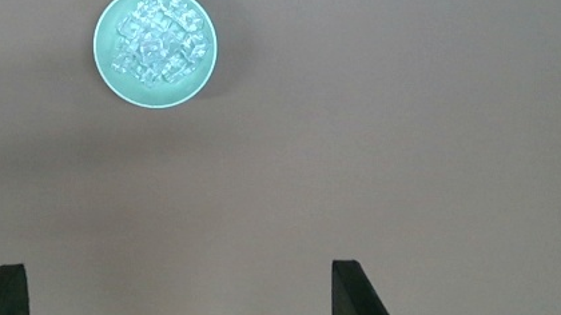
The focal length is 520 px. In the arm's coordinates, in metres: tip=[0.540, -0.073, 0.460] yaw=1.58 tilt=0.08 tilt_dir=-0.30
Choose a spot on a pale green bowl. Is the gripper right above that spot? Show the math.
Pale green bowl: pixel (164, 95)
Where the gripper would land: (208, 68)
Gap right in the image: about -0.051 m
Gap up in the image: about -0.035 m
Image right, in the arm's axes = (cos(yaw), sin(yaw)) = (cos(1.58), sin(1.58)) = (-0.009, 1.000)
Image up, in the arm's axes = (-sin(yaw), cos(yaw)) = (-1.000, -0.009)
Move = gap right * image right + gap up * image up = -0.051 * (-0.009, 1.000) + (-0.035) * (-1.000, -0.009) = (0.035, -0.051) m
Goal = tip + move = (0.540, -0.073) + (0.035, -0.051) = (0.575, -0.124) m
Length of the move = sqrt(0.035^2 + (-0.051)^2) = 0.062 m
Lined up (within 0.02 m)? 0.062 >= 0.02, so no
